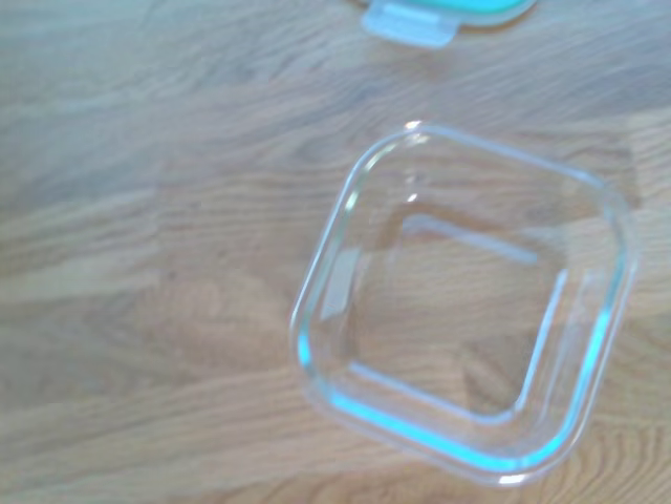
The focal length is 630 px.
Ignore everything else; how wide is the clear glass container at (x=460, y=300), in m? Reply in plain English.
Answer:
Approximately 0.152 m.
